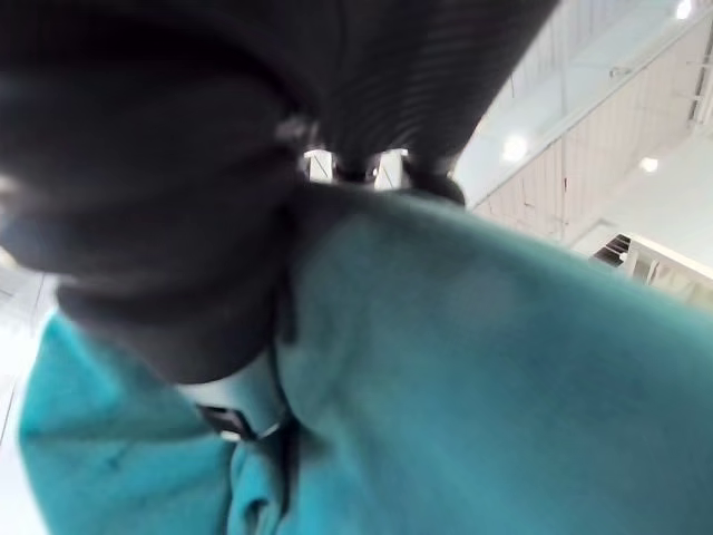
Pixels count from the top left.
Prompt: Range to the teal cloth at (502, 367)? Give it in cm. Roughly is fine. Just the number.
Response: 6

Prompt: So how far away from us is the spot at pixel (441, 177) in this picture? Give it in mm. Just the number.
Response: 88

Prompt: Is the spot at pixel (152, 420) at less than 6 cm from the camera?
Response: no

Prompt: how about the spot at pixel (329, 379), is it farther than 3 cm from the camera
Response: yes

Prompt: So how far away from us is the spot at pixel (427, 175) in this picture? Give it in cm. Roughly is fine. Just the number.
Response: 9

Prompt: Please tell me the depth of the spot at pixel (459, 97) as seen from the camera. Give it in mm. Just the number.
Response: 62

